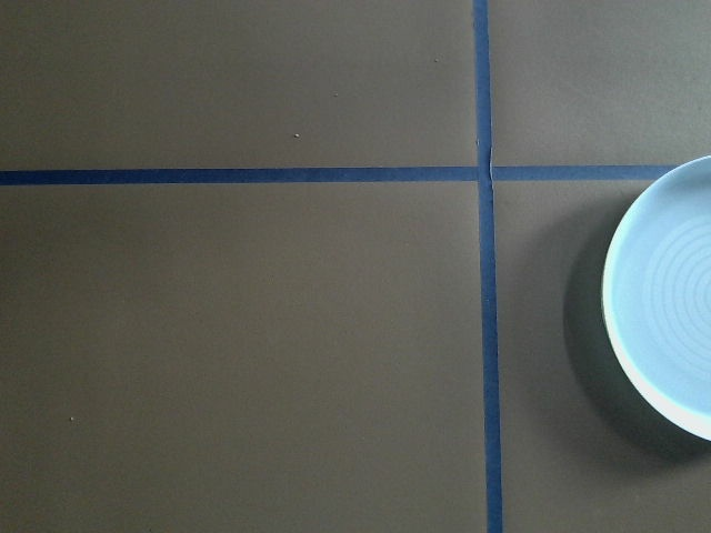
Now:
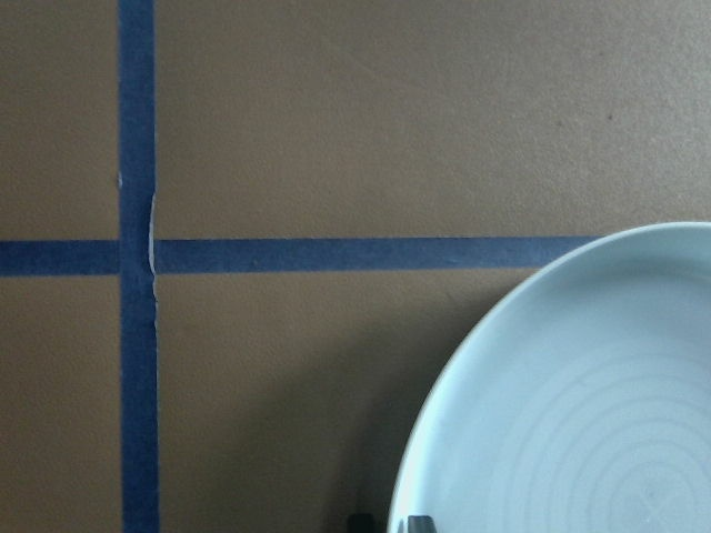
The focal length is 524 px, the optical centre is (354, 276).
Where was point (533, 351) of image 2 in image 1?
[664, 216]
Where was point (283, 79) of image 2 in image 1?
[544, 98]
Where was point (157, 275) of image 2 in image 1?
[493, 181]
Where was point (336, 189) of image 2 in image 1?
[568, 144]
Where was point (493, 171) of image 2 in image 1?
[641, 135]
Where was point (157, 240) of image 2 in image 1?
[493, 166]
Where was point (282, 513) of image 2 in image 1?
[547, 285]
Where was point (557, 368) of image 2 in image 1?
[675, 224]
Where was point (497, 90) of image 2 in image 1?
[642, 98]
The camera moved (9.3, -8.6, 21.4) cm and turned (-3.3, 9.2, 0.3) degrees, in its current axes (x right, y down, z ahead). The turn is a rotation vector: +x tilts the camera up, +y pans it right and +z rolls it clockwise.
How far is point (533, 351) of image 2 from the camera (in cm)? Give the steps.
Match in image 1: (664, 216)
Lens distortion: small
With the camera's turn undone = (664, 216) rotated by (3.3, -9.2, -0.3) degrees = (561, 190)
Disparity in y = 190 - 351 = -161 px
Pixels from centre = 190 - 276 = -86 px
Depth = (focal length · move down - pixels from centre · move ahead) / disparity = (524 · (-8.6) - (-86) · 21.4) / (-161) = (-4506.4 - (-1840.4)) / (-161) = -2666 / (-161) = 16.6 cm
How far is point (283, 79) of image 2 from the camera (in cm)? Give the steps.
Match in image 1: (544, 98)
Lens distortion: small
With the camera's turn undone = (544, 98) rotated by (3.3, -9.2, -0.3) degrees = (455, 71)
Disparity in x = 455 - 283 = 172 px
Pixels from centre = 455 - 354 = 101 px
Depth = (focal length · move right - pixels from centre · move ahead) / disparity = (524 · 9.3 - 101 · 21.4) / 172 = (4873.2 - 2161.4) / 172 = 2711.8 / 172 = 15.8 cm
